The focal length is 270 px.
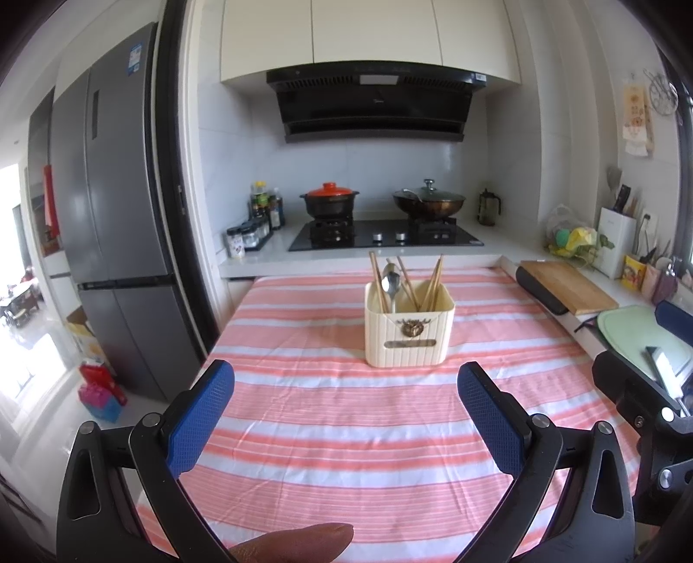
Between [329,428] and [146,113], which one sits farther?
[146,113]

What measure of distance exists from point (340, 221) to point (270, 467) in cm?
95.2

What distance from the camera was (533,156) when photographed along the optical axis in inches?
32.04

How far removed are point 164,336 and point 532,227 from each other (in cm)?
166.8

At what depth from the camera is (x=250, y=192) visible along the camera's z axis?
122.4 centimetres

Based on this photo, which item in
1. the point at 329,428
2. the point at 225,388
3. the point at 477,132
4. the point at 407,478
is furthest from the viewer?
the point at 477,132

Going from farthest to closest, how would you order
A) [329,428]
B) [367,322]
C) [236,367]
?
[236,367], [367,322], [329,428]

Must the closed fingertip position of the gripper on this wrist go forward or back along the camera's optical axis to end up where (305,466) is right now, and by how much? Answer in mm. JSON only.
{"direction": "forward", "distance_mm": 185}

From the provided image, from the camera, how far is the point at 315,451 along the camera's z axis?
34.1 centimetres

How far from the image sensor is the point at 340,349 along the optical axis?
55.0 cm

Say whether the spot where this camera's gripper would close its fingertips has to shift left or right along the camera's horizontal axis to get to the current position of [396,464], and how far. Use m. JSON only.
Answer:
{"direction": "right", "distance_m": 0.075}

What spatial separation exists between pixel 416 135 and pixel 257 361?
1.200 m

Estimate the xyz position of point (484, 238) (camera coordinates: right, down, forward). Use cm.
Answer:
(60.0, -20.4, 102.1)

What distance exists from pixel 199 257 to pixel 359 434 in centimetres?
74.8

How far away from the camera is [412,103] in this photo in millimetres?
977

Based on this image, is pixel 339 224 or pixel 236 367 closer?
pixel 236 367

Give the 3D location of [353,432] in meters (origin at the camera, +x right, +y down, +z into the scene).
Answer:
(0.015, 0.226, 0.369)

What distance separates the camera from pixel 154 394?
46.83 inches

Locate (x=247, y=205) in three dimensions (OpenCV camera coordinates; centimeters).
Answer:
(-46.6, -39.1, 119.3)

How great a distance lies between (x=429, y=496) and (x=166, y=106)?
112.3 centimetres

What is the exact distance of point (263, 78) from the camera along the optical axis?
0.830 metres

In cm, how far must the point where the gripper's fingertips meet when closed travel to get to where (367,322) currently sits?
34.4

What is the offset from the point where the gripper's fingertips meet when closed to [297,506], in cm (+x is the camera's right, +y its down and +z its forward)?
(-6.0, 25.0, 12.6)

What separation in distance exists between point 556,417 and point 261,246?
3.551ft

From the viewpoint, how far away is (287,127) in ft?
3.564

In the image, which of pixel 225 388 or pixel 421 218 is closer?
pixel 225 388

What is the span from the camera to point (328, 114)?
1.036 metres
